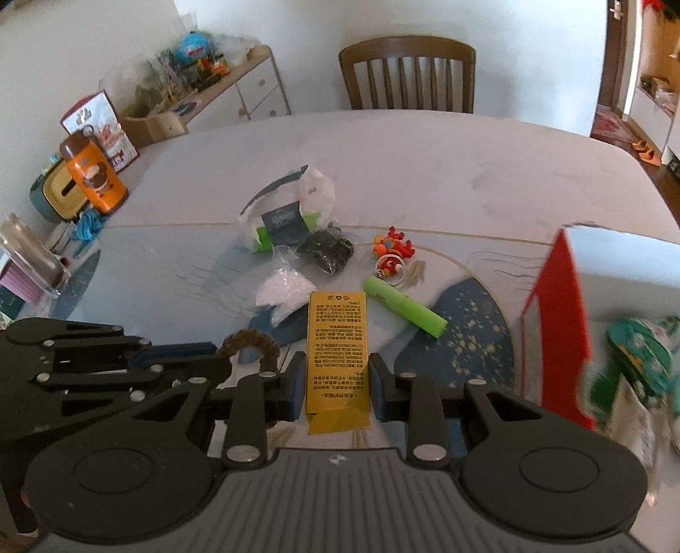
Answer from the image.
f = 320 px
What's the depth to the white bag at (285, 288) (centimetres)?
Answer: 28.1 cm
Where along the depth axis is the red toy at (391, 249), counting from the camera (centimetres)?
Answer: 30.4 cm
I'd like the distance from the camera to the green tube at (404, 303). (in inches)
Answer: 10.4 in
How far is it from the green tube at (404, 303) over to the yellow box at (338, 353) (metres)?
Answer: 0.136 m
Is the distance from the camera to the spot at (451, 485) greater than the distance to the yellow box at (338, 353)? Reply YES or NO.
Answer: NO
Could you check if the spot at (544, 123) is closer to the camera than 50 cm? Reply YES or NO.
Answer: NO
